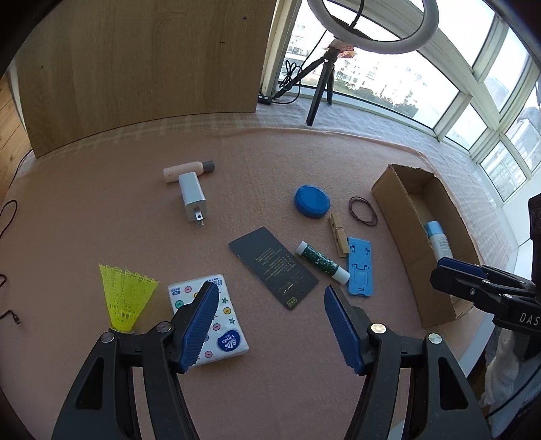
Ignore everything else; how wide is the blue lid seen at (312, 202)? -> 0.048 m
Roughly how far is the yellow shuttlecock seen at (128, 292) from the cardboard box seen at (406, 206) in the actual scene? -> 0.346 m
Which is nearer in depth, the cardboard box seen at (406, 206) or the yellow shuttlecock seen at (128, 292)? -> the yellow shuttlecock
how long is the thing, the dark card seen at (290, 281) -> 0.096 m
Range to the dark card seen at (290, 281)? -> 0.221 m
